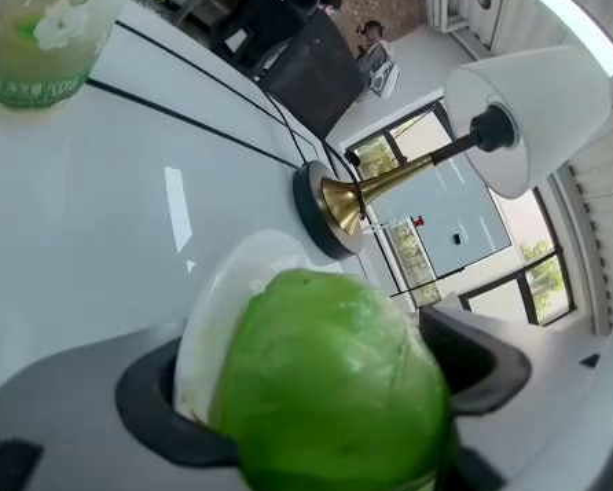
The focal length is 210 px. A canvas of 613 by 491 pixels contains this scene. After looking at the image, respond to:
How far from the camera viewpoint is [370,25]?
4.593 ft

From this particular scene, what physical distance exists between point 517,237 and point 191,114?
3255 millimetres

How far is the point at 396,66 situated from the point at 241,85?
2.367 meters

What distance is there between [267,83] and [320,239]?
0.618 metres

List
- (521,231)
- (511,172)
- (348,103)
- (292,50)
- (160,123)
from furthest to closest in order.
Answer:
1. (521,231)
2. (348,103)
3. (292,50)
4. (511,172)
5. (160,123)

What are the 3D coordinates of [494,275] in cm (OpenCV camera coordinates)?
(239.8, 48.9, 208.3)

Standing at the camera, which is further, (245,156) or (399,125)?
(399,125)

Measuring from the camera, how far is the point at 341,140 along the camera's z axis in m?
2.596

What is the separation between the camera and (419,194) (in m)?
1.915

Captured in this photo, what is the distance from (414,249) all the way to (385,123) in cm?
178.7

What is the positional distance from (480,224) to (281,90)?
2.162m

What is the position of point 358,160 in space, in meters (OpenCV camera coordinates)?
(0.703, -1.170, 2.618)

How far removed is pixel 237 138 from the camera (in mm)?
165

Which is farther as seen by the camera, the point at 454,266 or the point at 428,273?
the point at 428,273

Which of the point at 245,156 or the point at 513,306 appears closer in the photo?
the point at 245,156

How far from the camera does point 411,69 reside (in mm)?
1955

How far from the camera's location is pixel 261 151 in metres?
0.191

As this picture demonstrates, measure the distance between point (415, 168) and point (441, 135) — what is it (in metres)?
2.982

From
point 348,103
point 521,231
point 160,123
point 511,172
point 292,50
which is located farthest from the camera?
point 521,231

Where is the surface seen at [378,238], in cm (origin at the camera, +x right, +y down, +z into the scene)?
(89.8, -7.3, 248.5)

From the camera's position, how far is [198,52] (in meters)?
0.145

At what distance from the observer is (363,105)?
7.785 ft

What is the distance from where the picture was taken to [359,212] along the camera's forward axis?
0.244m
